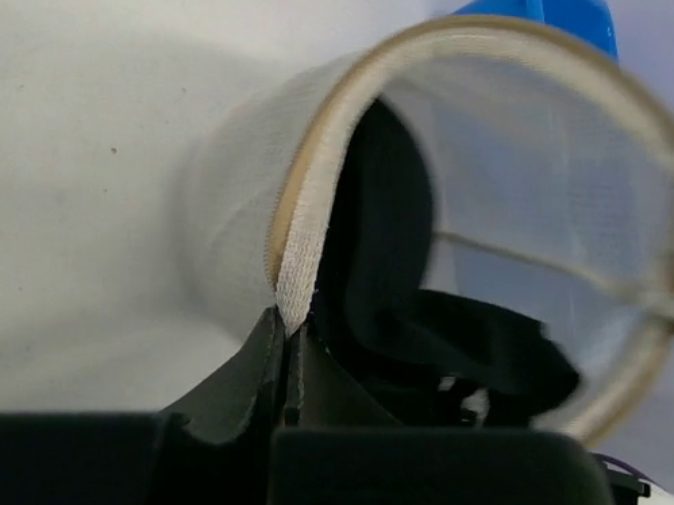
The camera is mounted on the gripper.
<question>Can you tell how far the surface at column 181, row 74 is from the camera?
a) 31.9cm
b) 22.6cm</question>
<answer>a</answer>
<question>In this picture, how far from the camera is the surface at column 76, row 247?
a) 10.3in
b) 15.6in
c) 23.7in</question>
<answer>a</answer>
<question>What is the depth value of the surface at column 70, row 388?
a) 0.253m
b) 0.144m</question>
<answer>a</answer>
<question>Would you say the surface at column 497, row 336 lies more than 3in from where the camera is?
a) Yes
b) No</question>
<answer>a</answer>
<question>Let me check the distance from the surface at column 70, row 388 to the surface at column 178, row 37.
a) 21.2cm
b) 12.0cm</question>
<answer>a</answer>
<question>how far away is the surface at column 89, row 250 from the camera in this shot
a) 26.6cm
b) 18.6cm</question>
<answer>a</answer>
